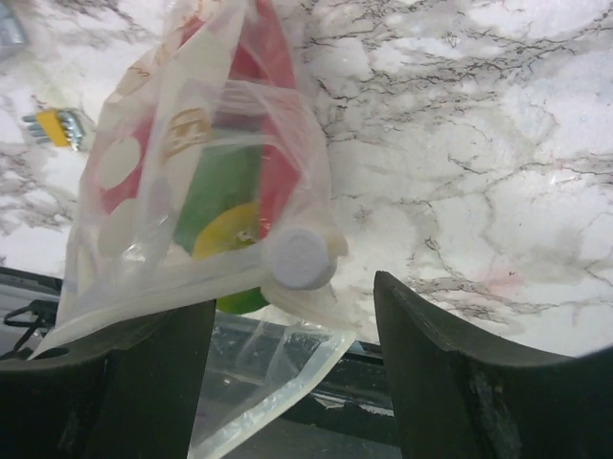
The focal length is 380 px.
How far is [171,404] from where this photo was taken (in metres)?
0.101

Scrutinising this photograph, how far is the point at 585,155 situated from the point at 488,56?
9.5 centimetres

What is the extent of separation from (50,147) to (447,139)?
0.373 metres

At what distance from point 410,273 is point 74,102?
13.44 inches

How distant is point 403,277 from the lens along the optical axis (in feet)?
1.096

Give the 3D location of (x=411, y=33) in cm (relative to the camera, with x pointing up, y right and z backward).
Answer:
(13.1, 6.8, -24.6)

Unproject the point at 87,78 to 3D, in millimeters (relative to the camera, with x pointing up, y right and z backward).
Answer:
(134, -193, -325)

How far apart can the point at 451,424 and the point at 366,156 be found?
0.797 feet

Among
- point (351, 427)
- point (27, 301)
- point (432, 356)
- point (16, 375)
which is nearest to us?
point (16, 375)

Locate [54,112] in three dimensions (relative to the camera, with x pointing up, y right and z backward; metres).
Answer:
(0.111, -0.237, -0.345)

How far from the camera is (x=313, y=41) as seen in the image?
264 mm

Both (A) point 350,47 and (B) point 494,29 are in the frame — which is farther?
(A) point 350,47

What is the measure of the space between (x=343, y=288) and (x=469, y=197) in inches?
5.49

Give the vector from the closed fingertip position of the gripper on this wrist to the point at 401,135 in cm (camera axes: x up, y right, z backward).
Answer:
(9.1, 7.5, -12.9)

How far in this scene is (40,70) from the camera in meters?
0.333

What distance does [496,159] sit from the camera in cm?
26.8

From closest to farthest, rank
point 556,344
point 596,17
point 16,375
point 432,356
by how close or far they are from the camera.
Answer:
point 16,375, point 432,356, point 596,17, point 556,344

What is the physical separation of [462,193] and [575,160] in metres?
0.075

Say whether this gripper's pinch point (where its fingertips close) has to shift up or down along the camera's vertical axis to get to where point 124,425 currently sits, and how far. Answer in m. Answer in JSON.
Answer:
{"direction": "down", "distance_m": 0.020}

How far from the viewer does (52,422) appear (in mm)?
57

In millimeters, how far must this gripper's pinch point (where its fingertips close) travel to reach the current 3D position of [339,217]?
179

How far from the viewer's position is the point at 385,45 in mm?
253

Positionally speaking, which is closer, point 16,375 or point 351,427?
point 16,375

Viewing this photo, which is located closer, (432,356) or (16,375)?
(16,375)

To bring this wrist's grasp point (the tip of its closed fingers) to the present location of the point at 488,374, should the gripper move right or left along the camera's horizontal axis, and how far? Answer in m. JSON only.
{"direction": "right", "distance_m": 0.032}

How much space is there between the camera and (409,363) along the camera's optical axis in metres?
0.095

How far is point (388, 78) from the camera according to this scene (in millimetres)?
263
